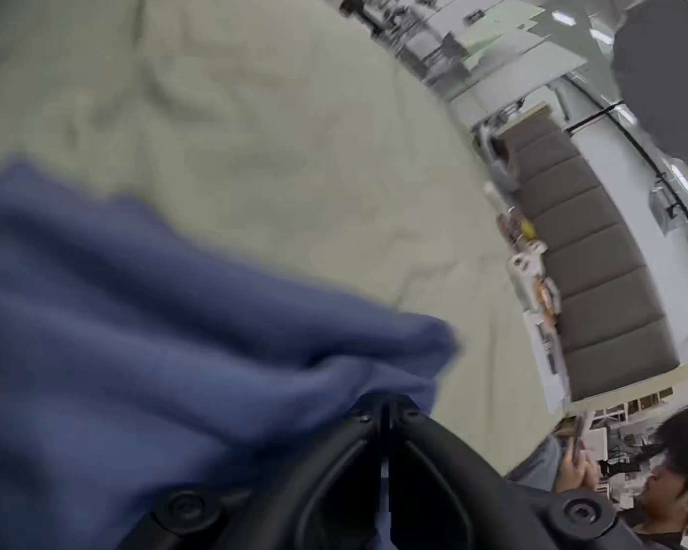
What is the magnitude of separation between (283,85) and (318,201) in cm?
14.2

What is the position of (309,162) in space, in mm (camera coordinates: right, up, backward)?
(-29, 88, -208)

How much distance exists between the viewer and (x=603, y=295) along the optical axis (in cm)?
56.2

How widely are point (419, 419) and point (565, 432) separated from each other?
65.9 cm

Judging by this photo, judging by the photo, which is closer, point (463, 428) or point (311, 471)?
point (311, 471)

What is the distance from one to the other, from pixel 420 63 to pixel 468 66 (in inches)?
61.03

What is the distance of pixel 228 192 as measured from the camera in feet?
0.490

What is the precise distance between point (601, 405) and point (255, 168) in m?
0.937

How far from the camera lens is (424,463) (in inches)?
2.53

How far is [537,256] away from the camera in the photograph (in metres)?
0.706

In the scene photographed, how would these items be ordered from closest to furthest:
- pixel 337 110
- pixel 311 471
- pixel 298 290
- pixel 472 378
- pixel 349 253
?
pixel 311 471 → pixel 298 290 → pixel 349 253 → pixel 472 378 → pixel 337 110

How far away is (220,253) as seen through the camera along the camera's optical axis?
0.432 feet

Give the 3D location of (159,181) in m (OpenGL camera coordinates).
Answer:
(-0.097, 0.047, -0.122)

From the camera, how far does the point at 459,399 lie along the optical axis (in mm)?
210

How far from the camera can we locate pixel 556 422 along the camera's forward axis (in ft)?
1.280

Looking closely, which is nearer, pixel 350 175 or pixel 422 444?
pixel 422 444

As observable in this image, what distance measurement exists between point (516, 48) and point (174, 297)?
13.618 feet

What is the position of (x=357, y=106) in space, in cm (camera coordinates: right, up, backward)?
(1.1, 21.9, -32.2)

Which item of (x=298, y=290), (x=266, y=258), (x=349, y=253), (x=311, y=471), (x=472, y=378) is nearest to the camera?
(x=311, y=471)

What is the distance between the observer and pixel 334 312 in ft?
0.422

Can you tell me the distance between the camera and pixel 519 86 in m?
1.987

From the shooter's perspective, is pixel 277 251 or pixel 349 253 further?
pixel 349 253

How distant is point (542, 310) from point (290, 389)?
73.3cm
